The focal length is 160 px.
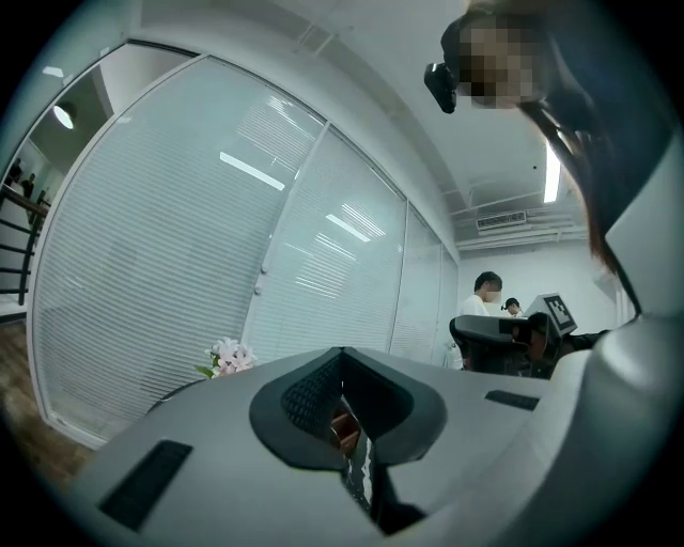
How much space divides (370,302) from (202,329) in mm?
973

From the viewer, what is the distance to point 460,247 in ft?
8.76

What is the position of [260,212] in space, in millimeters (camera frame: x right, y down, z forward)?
(-383, -285, 691)

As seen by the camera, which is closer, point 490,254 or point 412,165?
point 412,165

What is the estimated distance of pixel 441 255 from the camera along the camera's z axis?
2.11m

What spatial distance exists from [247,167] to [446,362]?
10.744 feet

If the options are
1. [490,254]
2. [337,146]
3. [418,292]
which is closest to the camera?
[337,146]

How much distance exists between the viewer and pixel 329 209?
94.8cm

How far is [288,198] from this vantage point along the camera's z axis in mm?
768

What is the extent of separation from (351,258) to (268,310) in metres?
0.58

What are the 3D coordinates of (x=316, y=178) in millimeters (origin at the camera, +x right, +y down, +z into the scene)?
(-148, -572, 902)

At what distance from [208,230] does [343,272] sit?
734 millimetres

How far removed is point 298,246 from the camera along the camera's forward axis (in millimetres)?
813

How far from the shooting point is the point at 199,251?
20.61 inches

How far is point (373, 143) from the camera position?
1.28 m

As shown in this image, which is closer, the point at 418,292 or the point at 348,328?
the point at 348,328

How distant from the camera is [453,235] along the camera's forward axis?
8.669 ft

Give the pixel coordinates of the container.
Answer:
(342, 426)
